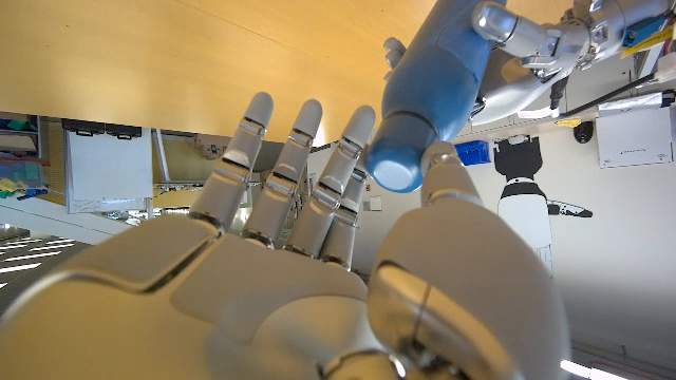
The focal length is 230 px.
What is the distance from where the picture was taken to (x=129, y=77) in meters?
0.712

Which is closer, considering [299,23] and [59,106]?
[299,23]

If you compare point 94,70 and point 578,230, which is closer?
point 94,70

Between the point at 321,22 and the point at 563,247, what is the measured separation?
12.522 ft

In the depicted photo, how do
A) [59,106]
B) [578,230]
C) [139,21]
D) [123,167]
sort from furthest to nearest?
1. [123,167]
2. [578,230]
3. [59,106]
4. [139,21]

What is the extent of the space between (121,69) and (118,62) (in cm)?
3.6

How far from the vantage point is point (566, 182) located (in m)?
2.753

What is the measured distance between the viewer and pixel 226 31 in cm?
54.2

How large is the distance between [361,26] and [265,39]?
23.6cm

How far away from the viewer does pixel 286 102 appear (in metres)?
0.979

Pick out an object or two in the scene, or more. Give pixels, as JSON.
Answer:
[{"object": "cap", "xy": [393, 168]}]

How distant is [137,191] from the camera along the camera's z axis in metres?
4.499

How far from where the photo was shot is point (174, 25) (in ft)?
1.693

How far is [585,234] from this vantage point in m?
2.717

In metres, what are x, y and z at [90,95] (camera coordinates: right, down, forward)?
(-0.836, -0.318, 0.804)

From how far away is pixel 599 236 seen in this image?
8.646 feet

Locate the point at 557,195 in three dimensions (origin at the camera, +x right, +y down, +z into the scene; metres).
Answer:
(2.709, 0.002, 2.843)

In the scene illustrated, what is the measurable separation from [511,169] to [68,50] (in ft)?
12.854
